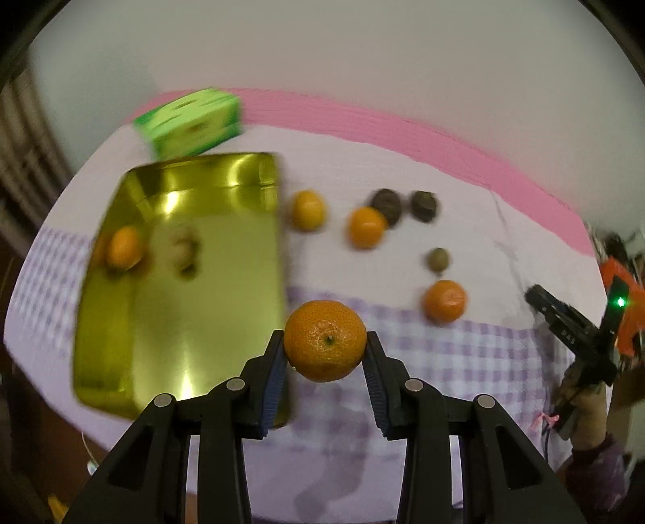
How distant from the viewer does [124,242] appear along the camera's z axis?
0.572ft

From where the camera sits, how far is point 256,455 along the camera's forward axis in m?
0.15

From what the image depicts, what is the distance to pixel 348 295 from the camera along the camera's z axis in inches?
8.68

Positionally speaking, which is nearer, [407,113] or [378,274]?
[378,274]

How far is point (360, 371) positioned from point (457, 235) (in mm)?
215

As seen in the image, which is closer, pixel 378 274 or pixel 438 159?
pixel 378 274

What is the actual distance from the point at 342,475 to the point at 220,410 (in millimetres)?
156

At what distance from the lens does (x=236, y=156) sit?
22.4 cm

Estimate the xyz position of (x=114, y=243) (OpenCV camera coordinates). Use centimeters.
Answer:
(-19.6, -2.7, 17.1)

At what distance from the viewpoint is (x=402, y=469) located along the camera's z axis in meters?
0.15

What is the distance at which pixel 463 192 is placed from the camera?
1.095 feet

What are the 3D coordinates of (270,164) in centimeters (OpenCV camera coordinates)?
(-5.4, -11.1, 23.4)

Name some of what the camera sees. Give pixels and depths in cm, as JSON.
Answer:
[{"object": "open gold tin", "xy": [226, 306], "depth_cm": 19.9}, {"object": "brownish fruit", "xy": [184, 252], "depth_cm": 19.4}, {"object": "mandarin", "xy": [325, 341], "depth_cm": 9.9}, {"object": "green tissue pack", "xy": [194, 123], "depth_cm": 23.7}, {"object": "small olive-coloured fruit", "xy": [438, 259], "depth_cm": 24.2}]

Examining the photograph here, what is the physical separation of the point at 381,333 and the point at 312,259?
0.09 meters

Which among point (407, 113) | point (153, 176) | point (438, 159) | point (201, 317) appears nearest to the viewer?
point (201, 317)

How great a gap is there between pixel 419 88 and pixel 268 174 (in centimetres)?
35.6

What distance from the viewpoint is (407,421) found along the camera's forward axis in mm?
63

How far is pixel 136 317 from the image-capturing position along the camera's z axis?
177 mm
